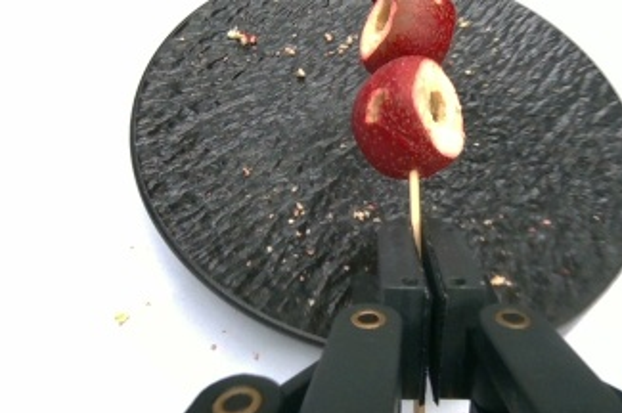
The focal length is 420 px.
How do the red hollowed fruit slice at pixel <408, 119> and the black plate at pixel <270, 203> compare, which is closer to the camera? red hollowed fruit slice
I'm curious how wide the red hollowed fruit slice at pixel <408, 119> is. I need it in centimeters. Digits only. 2.4
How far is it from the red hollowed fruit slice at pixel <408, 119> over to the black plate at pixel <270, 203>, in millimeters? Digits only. 82
